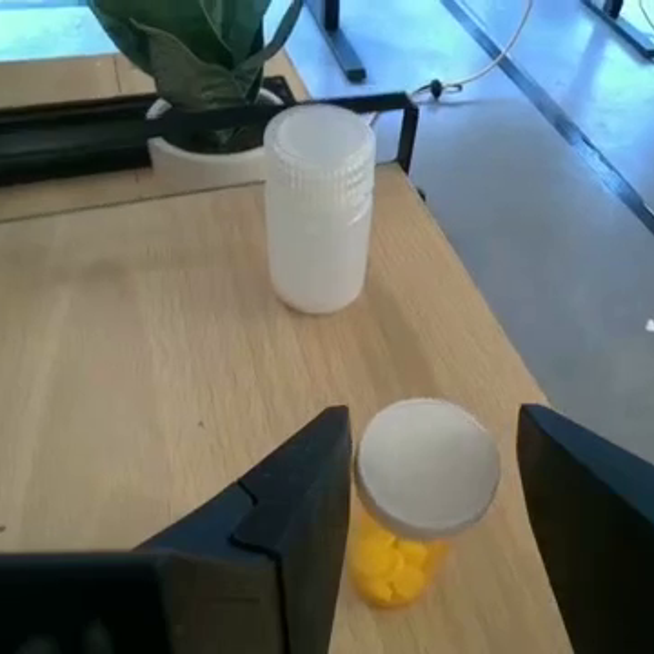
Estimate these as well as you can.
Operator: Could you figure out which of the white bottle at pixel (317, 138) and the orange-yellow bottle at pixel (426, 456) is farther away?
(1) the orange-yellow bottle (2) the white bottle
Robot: 2
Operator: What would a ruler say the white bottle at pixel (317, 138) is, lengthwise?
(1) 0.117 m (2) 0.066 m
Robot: 2
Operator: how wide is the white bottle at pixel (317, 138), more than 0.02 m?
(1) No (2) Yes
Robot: 2
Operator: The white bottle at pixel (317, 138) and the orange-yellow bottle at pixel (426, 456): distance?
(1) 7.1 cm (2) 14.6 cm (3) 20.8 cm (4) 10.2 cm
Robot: 4
